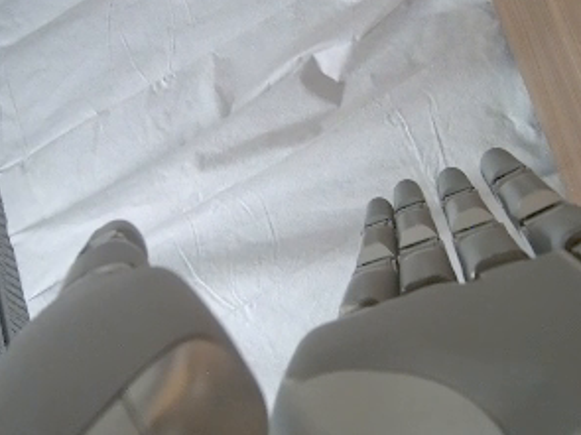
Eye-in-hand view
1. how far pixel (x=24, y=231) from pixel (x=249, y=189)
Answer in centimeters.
Around 43.2cm.
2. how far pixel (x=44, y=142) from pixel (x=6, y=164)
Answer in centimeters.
Around 8.9cm.
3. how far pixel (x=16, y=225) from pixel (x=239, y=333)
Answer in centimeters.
Around 45.9cm.
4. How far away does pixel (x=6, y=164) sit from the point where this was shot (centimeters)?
That's 80.7cm.
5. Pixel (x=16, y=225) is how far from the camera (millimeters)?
It's roughly 799mm from the lens.
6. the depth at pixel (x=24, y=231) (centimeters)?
79.4cm from the camera.
